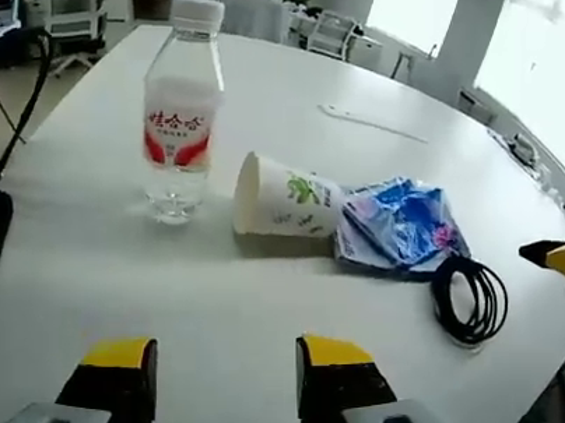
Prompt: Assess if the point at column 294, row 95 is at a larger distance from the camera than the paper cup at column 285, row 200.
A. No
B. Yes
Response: B

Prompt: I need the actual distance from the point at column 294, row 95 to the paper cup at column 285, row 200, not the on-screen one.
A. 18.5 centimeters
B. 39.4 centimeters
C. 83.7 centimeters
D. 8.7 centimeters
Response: B

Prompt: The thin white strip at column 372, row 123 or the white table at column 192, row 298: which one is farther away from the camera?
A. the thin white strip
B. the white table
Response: A

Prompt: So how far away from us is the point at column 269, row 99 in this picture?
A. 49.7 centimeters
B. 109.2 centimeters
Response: A

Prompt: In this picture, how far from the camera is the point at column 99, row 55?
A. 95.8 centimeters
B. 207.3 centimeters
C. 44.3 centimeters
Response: B

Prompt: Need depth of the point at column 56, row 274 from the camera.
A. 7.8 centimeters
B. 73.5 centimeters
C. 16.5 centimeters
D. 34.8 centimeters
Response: C

